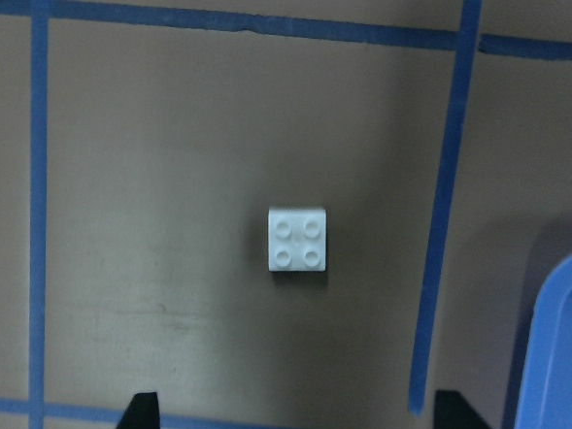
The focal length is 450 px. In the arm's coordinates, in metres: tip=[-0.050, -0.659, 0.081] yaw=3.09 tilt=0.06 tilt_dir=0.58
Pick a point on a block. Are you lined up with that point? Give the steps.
Block: pixel (299, 241)
Going straight down, the gripper lands at: (292, 304)
Error right in the picture ≈ 0.004 m
Error up in the picture ≈ 0.039 m
Picture right, in the arm's axes = (cos(yaw), sin(yaw)) = (cos(3.09), sin(3.09)) = (-0.999, 0.052)
Picture up, in the arm's axes = (-sin(yaw), cos(yaw)) = (-0.052, -0.999)
Move = error right * picture right + error up * picture up = 0.004 * (-0.999, 0.052) + 0.039 * (-0.052, -0.999) = (-0.006, -0.039) m
Target = tip + move = (-0.050, -0.659) + (-0.006, -0.039) = (-0.056, -0.698) m
Distance to move = sqrt((-0.006)^2 + (-0.039)^2) = 0.039 m
Lined up (within 0.02 m)? 0.039 >= 0.02, so no
